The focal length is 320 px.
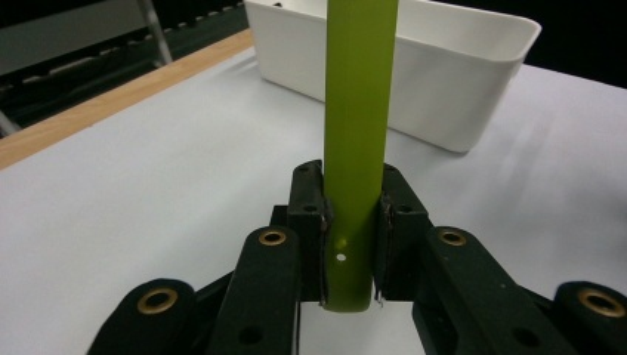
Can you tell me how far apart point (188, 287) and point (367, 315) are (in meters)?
0.161

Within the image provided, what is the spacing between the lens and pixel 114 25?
1496mm

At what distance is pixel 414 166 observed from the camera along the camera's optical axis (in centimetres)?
28.9

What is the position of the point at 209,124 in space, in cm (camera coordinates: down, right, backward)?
(-5.7, -11.1, -34.2)

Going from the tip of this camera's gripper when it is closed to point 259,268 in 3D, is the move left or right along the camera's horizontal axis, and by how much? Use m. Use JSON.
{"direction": "left", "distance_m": 0.020}

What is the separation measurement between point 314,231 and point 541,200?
25.7cm

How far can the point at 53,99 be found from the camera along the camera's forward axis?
158.7 centimetres

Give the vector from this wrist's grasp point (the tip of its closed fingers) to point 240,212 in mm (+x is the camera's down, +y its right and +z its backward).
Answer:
(20, -68, -143)

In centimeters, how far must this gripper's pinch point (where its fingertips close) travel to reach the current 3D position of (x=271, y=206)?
15.4

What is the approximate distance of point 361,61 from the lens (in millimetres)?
76

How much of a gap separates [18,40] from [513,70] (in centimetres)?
173.3

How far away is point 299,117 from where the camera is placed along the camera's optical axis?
34.6 cm

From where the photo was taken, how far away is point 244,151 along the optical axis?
1.015ft

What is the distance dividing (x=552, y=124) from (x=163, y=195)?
1.258ft

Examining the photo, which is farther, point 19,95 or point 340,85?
point 19,95

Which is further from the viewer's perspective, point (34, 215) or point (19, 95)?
point (19, 95)

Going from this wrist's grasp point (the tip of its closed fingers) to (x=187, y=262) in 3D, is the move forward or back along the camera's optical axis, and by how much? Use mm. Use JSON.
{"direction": "forward", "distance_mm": 112}

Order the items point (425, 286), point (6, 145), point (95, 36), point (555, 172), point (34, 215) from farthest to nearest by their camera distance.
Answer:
point (95, 36) > point (6, 145) > point (555, 172) > point (34, 215) > point (425, 286)

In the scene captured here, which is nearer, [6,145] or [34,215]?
[34,215]

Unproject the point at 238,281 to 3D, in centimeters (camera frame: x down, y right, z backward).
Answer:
(1.9, -1.4, -5.9)

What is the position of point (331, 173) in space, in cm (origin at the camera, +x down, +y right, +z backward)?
(-0.1, 0.5, -8.7)

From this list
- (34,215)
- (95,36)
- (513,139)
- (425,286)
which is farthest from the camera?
(95,36)

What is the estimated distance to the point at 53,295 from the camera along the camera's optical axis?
0.694 feet

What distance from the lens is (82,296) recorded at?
21.0cm

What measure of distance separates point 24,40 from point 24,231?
1.509 metres

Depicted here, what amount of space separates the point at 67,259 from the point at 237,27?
2.277 m

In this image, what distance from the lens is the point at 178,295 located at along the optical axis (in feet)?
0.192
